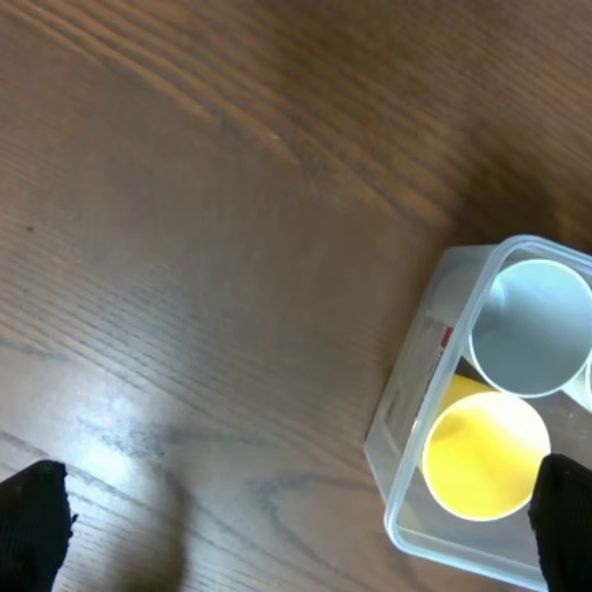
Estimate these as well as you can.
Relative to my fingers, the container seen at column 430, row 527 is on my right.
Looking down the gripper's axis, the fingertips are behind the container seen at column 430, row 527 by 15.9cm.
